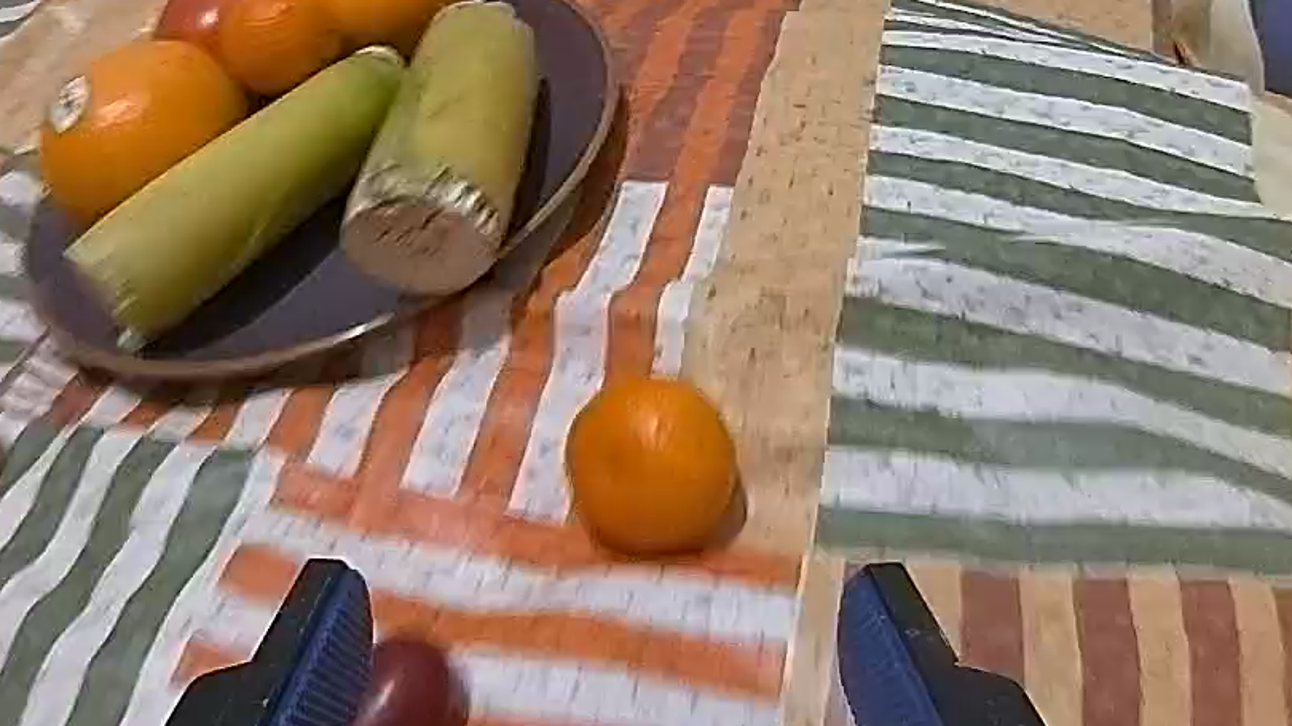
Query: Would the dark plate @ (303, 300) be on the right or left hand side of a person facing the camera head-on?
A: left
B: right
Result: B
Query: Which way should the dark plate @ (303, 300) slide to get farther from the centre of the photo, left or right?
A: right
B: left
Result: B
